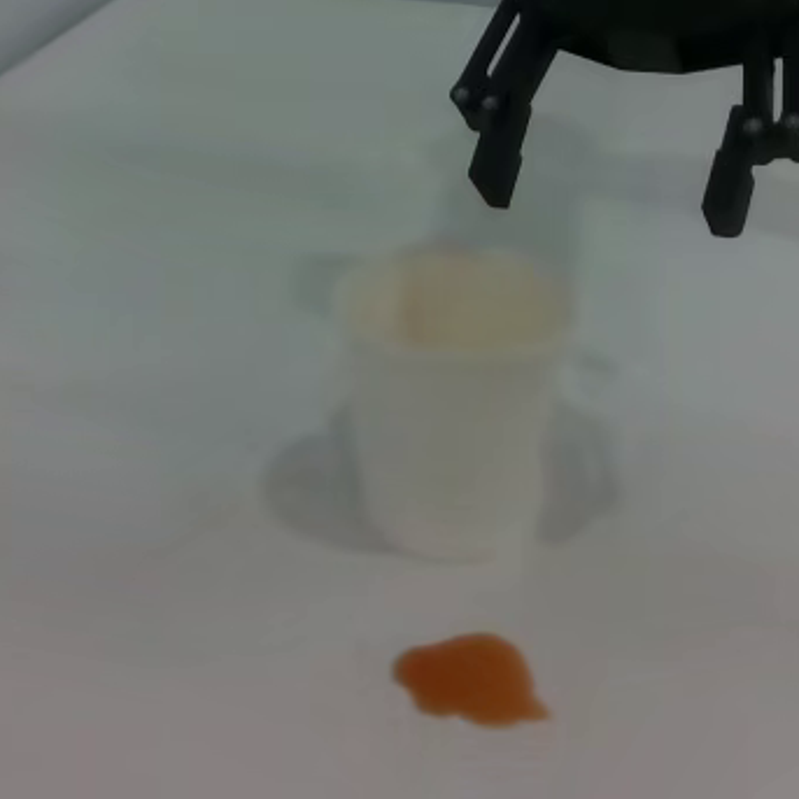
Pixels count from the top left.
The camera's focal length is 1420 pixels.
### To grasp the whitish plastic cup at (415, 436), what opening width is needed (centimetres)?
6.2 centimetres wide.

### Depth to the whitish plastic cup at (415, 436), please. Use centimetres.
About 43.1 centimetres from the camera.

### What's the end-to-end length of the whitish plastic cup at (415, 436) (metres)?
Maybe 0.098 metres.

